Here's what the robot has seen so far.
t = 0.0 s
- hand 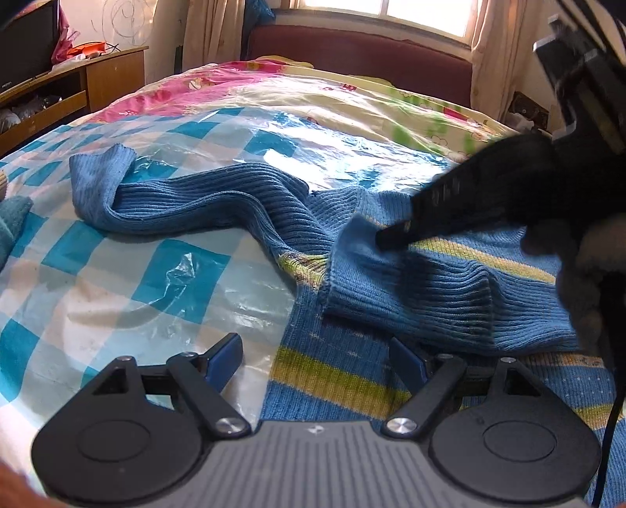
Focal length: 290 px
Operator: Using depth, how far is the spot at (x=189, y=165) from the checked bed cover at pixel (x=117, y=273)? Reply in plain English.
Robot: The vector from the spot at (x=189, y=165) to the checked bed cover at pixel (x=117, y=273) has a length of 16.4 centimeters.
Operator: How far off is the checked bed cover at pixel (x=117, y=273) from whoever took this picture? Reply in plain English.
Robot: The camera is separated from the checked bed cover at pixel (x=117, y=273) by 17.3 centimeters.
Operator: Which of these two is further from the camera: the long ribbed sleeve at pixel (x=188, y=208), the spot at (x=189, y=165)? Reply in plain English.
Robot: In terms of distance to the camera, between the long ribbed sleeve at pixel (x=188, y=208) and the spot at (x=189, y=165) the larger belongs to the spot at (x=189, y=165).
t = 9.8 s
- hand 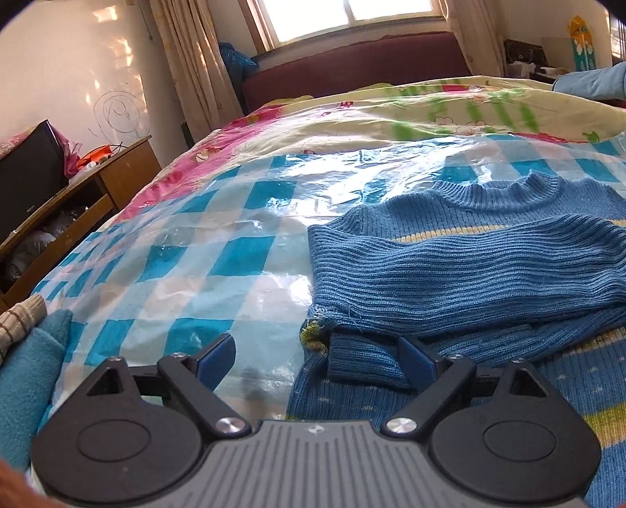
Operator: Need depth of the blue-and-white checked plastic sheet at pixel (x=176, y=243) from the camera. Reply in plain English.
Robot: From the lens, the blue-and-white checked plastic sheet at pixel (x=176, y=243) is about 32.0 centimeters away.
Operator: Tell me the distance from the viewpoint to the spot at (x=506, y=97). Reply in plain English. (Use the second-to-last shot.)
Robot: The distance between the lens and the spot at (x=506, y=97) is 135.9 centimeters.
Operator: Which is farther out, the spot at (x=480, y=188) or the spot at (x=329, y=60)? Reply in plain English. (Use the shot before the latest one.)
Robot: Of the two, the spot at (x=480, y=188) and the spot at (x=329, y=60), the farther is the spot at (x=329, y=60).
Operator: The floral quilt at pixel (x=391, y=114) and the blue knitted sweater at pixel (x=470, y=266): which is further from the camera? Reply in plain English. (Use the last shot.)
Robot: Comparing how far the floral quilt at pixel (x=391, y=114) and the blue knitted sweater at pixel (x=470, y=266) are from the camera, the farther is the floral quilt.
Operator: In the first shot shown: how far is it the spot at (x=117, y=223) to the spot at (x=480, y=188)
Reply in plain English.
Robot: The distance of the spot at (x=117, y=223) from the spot at (x=480, y=188) is about 23.2 centimeters.
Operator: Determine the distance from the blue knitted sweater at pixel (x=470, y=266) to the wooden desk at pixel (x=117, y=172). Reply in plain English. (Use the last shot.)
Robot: Measured in 3D, the distance from the blue knitted sweater at pixel (x=470, y=266) to the wooden desk at pixel (x=117, y=172) is 136.0 centimeters.
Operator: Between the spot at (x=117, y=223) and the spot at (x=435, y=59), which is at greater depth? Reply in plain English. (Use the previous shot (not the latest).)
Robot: Of the spot at (x=117, y=223) and the spot at (x=435, y=59), the more distant from the viewpoint is the spot at (x=435, y=59).
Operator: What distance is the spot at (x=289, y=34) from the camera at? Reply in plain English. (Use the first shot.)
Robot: From where the picture was taken, the spot at (x=289, y=34) is about 153.2 centimeters away.
